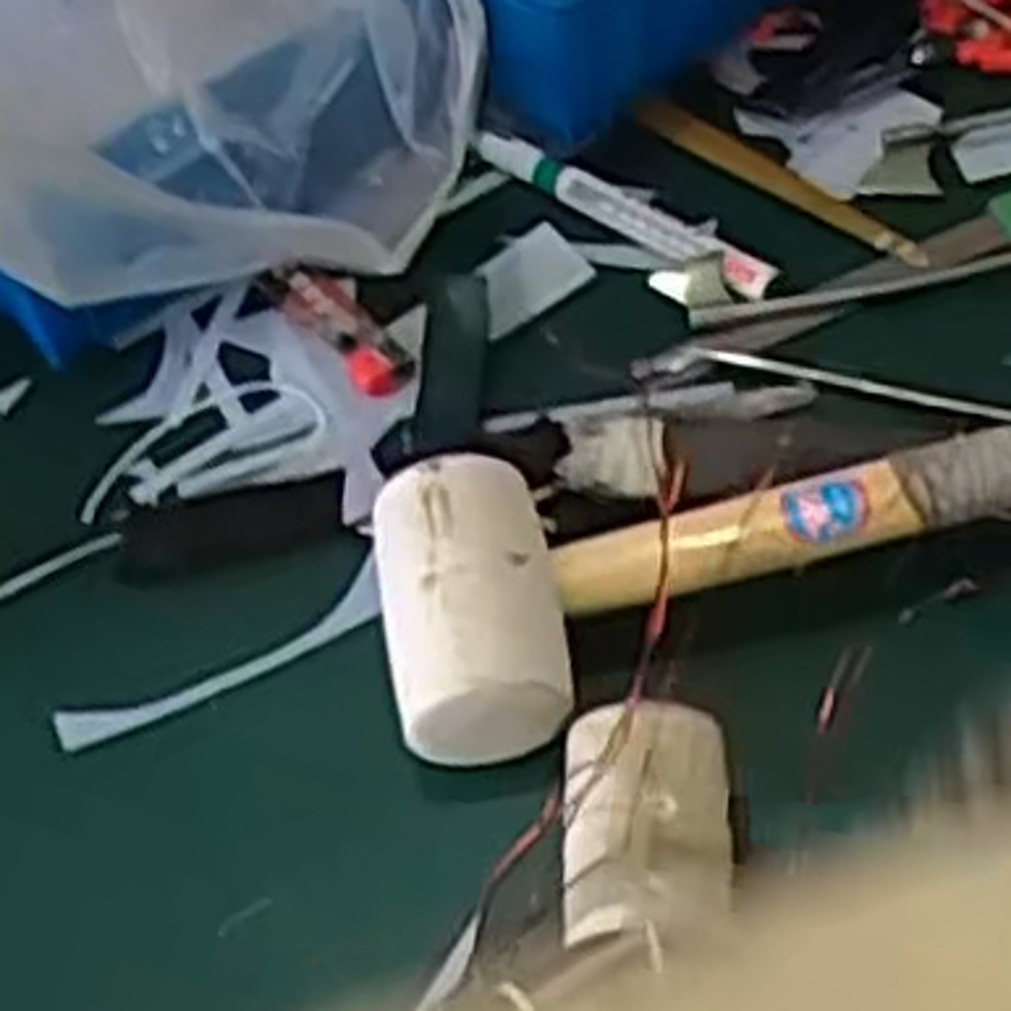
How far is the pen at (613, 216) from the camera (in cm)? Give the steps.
Edges: (473, 140), (767, 287)
Actual size across the view ~ 12.7 cm
Apparent size = sqrt((767 - 473)**2 + (287 - 140)**2) = 329 px
Focal length ~ 1780 px
Depth = focal length * actual size / apparent size = 1780 * 12.7 / 329 = 68.7 cm
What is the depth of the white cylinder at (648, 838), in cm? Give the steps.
Edges: (648, 700), (648, 927)
Actual size across the view ~ 6.6 cm
Apparent size = 927 - 700 = 227 px
Depth = focal length * actual size / apparent size = 1780 * 6.6 / 227 = 51.8 cm
